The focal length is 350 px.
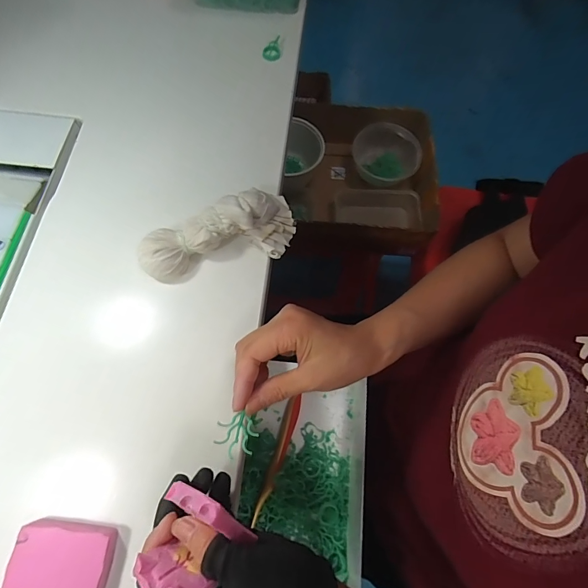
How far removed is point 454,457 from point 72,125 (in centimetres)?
53.8

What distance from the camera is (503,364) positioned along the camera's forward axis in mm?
236

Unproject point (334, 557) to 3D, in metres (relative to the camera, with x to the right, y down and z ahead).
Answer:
(0.044, 0.286, 0.382)

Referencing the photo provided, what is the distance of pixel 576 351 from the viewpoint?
19.8cm

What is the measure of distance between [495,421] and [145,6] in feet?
2.311

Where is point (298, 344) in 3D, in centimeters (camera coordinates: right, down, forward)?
(0.3, 3.8, 26.1)

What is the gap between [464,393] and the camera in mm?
268

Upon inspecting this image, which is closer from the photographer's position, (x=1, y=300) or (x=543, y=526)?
(x=543, y=526)

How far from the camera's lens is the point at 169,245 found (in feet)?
1.139

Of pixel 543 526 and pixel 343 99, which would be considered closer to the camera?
pixel 543 526

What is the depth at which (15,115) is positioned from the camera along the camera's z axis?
437 mm

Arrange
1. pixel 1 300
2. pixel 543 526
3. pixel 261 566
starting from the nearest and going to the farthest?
pixel 543 526 < pixel 261 566 < pixel 1 300

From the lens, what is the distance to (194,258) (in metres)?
0.373

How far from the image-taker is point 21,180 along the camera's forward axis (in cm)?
39.9

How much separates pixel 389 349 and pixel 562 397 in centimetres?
11.4

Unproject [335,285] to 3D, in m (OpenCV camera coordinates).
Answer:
(0.117, -0.024, 0.984)

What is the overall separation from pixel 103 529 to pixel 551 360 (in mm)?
348

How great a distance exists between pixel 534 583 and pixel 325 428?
256 mm

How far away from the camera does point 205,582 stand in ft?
0.706

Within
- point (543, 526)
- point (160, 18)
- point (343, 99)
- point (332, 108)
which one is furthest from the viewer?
point (343, 99)

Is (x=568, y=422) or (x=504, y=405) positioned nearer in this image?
(x=568, y=422)

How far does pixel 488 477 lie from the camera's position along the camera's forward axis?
22.7 cm
